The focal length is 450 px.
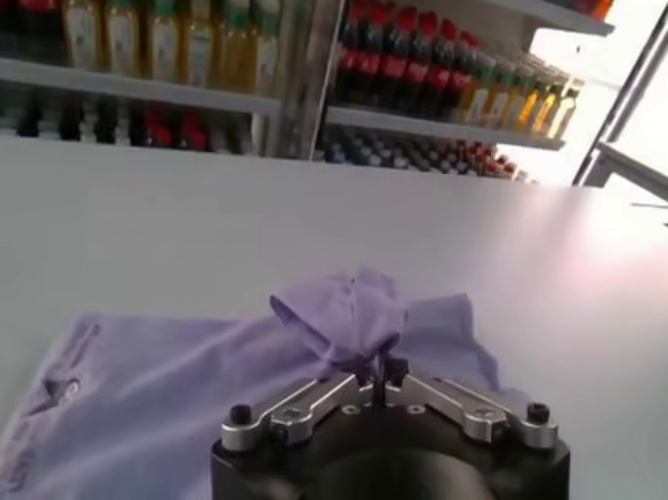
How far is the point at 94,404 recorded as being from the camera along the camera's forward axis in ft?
0.794

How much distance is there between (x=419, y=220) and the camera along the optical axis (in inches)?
21.50

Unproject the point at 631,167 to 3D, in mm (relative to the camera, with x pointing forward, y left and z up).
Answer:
(1217, -828, 228)

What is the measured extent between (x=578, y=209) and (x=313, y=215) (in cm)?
48.9

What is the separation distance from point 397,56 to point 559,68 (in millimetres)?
696

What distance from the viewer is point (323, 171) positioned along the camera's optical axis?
0.593m

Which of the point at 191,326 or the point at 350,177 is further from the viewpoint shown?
the point at 350,177

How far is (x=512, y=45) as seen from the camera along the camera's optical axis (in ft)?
5.290

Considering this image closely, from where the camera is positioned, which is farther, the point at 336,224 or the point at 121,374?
the point at 336,224

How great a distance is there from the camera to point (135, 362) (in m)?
0.275

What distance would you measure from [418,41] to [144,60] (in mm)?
643

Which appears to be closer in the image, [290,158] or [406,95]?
[290,158]

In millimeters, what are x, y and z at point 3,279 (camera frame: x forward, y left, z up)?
(311, 226, -20)

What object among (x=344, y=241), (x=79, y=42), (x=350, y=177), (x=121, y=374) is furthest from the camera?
(x=79, y=42)

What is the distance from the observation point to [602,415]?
13.42 inches

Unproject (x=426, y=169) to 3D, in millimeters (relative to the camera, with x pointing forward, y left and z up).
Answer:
(1377, -285, 248)

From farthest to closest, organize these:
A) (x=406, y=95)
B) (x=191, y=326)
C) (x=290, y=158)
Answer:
(x=406, y=95) > (x=290, y=158) > (x=191, y=326)

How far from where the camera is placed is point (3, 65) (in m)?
0.837

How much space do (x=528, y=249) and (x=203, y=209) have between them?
1.286ft

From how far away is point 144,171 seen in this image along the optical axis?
478mm

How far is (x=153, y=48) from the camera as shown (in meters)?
0.924

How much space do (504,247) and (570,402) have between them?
23.6cm

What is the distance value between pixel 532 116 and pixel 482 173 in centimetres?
22.4
